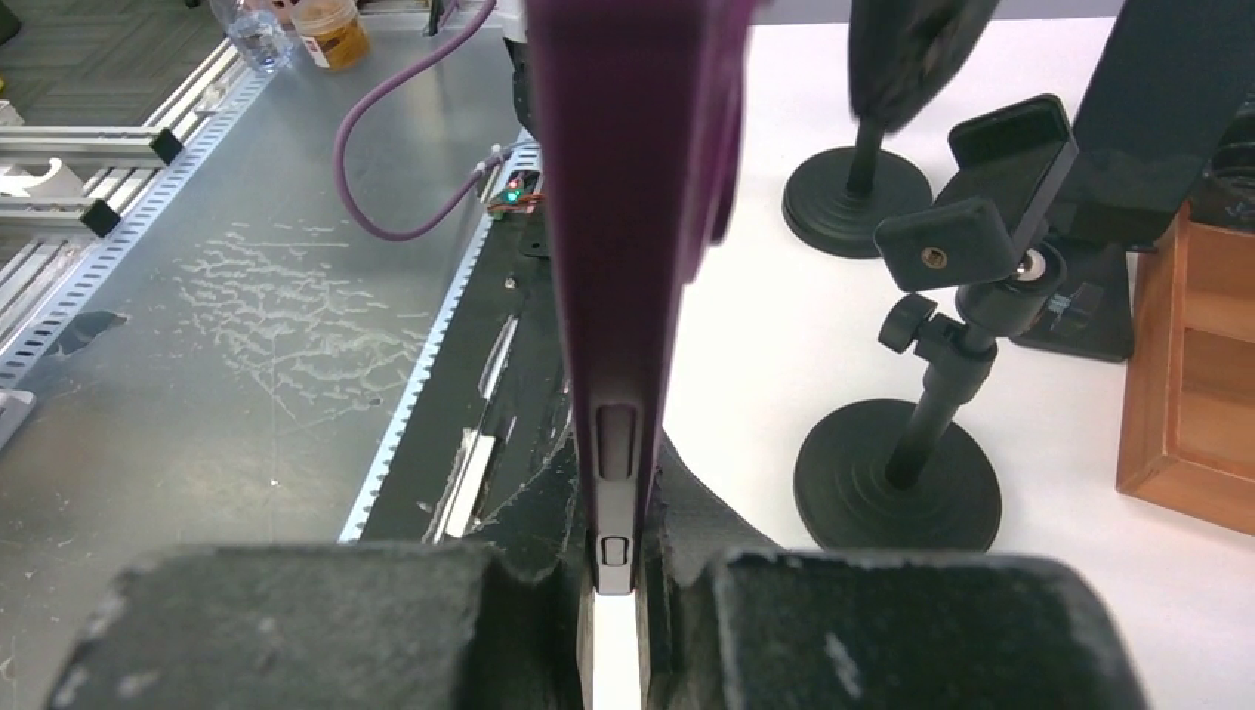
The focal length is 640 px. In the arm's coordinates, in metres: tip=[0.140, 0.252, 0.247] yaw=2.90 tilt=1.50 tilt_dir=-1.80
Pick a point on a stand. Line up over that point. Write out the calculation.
Stand: at (833, 215)
Spot straight below the gripper: (669, 641)
Error right in the image ≈ 0.136 m
Error up in the image ≈ 0.293 m
Image right, in the arm's axes = (cos(yaw), sin(yaw)) = (cos(2.90), sin(2.90)) = (-0.971, 0.239)
Image up, in the arm's axes = (-sin(yaw), cos(yaw)) = (-0.239, -0.971)
Move = error right * image right + error up * image up = 0.136 * (-0.971, 0.239) + 0.293 * (-0.239, -0.971) = (-0.202, -0.252) m
Target = tip + move = (0.140, 0.252) + (-0.202, -0.252) = (-0.062, 0.000) m
Length of the move = sqrt((-0.202)^2 + (-0.252)^2) = 0.323 m
Lined up before the move (within 0.02 m)? 0.323 >= 0.02, so no
